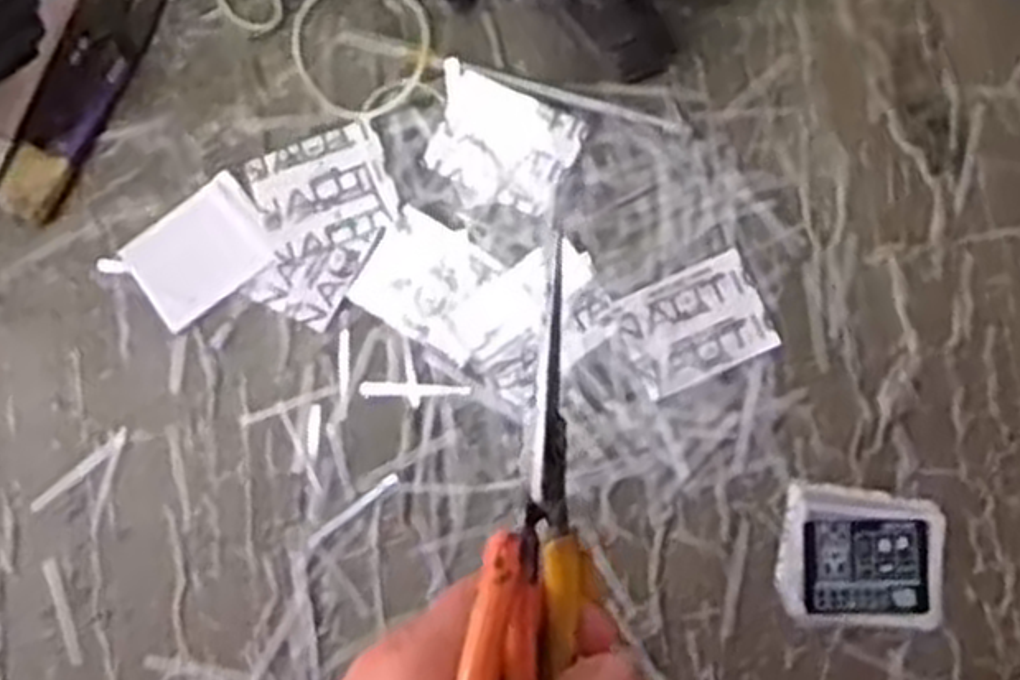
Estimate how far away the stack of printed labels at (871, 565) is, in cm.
42.4
